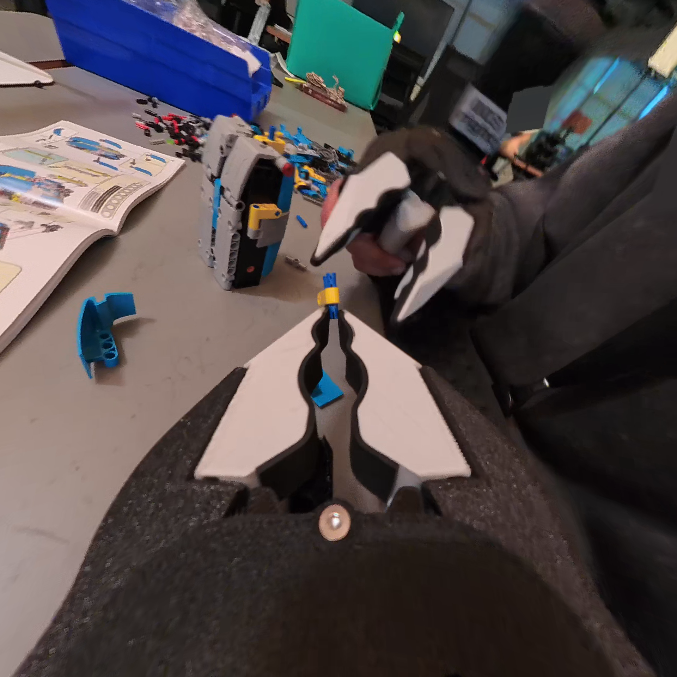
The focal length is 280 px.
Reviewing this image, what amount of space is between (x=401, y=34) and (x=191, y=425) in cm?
683.4

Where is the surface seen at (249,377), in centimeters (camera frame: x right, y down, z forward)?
(-2.8, 1.2, 9.1)

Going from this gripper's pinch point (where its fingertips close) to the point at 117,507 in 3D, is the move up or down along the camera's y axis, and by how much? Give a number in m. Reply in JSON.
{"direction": "down", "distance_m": 0.049}

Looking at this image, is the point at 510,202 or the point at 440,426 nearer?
the point at 440,426

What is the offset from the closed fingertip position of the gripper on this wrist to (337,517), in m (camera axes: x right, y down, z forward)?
(0.000, 0.049, -0.099)

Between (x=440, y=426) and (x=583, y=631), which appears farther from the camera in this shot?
(x=440, y=426)

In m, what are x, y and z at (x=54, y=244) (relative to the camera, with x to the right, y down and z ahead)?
(-0.194, -0.064, 0.194)

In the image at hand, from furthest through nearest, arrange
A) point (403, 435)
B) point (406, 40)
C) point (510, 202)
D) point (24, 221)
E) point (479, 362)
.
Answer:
point (406, 40)
point (510, 202)
point (479, 362)
point (24, 221)
point (403, 435)

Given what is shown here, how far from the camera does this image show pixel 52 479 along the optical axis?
0.432 feet

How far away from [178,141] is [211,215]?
0.272m

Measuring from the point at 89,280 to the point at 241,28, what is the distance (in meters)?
3.634

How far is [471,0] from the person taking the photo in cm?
461.6

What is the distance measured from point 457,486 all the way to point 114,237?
1.006 feet

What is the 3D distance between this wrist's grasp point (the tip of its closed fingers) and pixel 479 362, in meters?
0.187

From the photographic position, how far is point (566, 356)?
25.9 cm

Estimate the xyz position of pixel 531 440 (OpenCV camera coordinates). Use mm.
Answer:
(185, 98, 271)

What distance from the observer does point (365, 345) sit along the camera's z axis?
0.348 ft

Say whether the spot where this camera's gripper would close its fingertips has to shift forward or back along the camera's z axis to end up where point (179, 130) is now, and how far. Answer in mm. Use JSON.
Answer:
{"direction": "forward", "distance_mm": 269}

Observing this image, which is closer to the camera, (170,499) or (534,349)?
(170,499)

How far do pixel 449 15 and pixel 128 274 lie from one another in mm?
6912

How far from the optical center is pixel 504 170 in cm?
336.6

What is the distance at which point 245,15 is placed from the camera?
8.017 ft

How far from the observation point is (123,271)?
0.223m

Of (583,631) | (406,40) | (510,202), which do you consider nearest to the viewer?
(583,631)

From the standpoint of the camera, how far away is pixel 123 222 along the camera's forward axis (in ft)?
0.822

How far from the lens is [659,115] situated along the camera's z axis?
9.58 inches

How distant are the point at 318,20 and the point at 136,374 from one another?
1.542 metres
